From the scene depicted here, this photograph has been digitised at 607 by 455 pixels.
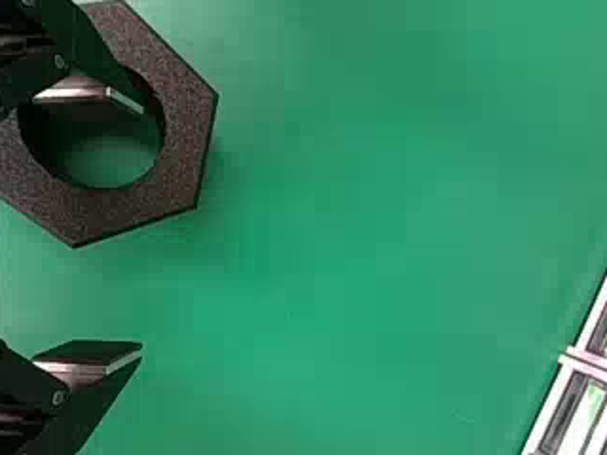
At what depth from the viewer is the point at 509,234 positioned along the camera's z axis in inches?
13.39

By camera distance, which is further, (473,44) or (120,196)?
(473,44)

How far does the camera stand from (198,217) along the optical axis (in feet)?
0.979

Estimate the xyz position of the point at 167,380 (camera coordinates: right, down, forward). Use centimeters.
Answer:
(-9.6, 10.8, 29.3)

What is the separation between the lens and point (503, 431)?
13.16 inches

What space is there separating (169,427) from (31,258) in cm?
14.9

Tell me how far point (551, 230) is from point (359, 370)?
207 mm

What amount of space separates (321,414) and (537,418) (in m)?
0.191

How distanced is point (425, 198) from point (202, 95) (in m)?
0.190

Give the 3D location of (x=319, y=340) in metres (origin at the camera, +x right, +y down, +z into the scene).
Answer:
(0.013, 0.086, 0.310)

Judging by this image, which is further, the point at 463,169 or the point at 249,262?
the point at 463,169

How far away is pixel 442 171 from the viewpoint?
0.331m

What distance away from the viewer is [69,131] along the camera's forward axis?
279 millimetres

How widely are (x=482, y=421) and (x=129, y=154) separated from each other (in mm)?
345

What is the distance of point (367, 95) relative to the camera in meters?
0.322

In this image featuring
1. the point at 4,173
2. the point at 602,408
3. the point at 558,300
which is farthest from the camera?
the point at 558,300

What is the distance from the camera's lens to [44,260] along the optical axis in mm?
280

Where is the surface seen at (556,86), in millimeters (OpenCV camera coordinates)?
(225, -126, 351)

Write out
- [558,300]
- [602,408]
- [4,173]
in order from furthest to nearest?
[558,300] > [602,408] > [4,173]

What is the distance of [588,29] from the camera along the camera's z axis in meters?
0.357

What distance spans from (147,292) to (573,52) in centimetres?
41.2

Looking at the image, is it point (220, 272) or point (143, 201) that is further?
point (220, 272)

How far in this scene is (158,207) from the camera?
0.235 metres
